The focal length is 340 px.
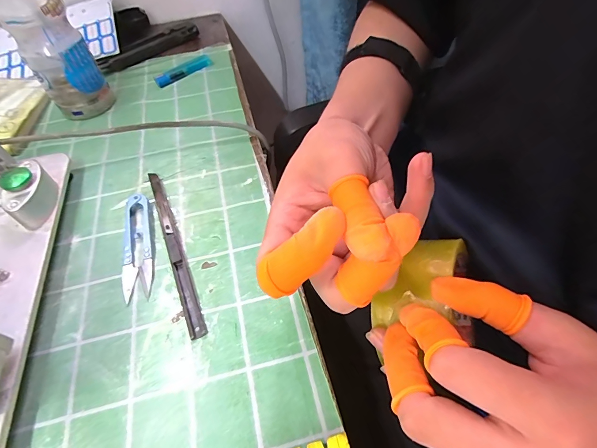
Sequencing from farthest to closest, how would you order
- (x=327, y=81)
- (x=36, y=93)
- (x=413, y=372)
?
(x=327, y=81), (x=36, y=93), (x=413, y=372)

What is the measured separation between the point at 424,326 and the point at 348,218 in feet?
0.24

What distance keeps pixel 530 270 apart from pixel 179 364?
0.24 meters

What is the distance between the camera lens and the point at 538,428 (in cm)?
13.5

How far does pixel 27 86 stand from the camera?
431mm

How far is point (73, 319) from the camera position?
0.843 feet

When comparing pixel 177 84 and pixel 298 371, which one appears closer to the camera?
pixel 298 371

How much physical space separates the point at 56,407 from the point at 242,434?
0.406 feet

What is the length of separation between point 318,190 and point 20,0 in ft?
1.12

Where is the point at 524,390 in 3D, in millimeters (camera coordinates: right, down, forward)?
(92, 68, 139)

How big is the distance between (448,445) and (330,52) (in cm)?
51.7

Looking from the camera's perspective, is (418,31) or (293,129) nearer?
(418,31)

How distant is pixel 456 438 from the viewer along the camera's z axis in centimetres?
14.8

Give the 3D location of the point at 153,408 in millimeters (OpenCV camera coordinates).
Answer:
(-92, 117, 217)

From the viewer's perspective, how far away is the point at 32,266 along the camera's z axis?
264 mm

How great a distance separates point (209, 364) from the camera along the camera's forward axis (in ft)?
0.76

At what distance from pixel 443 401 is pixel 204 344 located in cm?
15.6

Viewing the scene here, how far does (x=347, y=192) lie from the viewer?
17.7 centimetres

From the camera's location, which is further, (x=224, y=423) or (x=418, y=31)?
(x=418, y=31)

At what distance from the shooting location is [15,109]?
0.40 m

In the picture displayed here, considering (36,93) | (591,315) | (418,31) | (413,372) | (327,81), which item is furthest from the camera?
(327,81)

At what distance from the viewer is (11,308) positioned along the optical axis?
0.799 ft

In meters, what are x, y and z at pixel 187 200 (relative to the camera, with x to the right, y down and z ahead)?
(-0.104, -0.022, 0.320)
